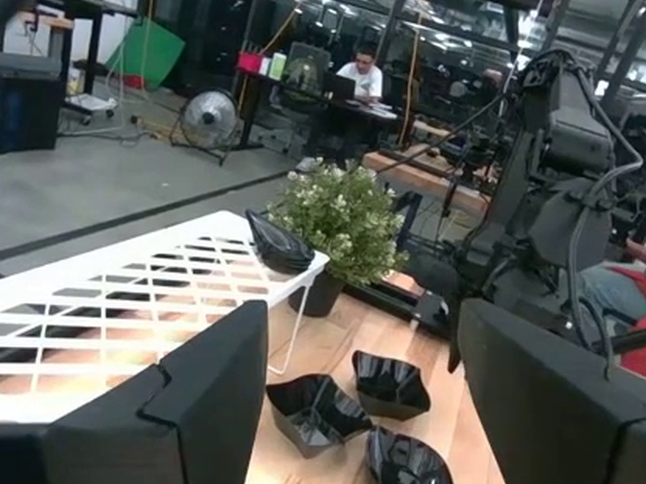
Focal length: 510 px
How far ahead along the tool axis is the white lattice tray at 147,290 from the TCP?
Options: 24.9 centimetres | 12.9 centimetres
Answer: 24.9 centimetres
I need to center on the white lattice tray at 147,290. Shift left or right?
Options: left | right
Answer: left
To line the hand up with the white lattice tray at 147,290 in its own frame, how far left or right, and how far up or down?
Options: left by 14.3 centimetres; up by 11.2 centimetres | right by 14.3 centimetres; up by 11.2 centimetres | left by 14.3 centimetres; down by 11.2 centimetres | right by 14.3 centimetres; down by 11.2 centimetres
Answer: left by 14.3 centimetres; down by 11.2 centimetres
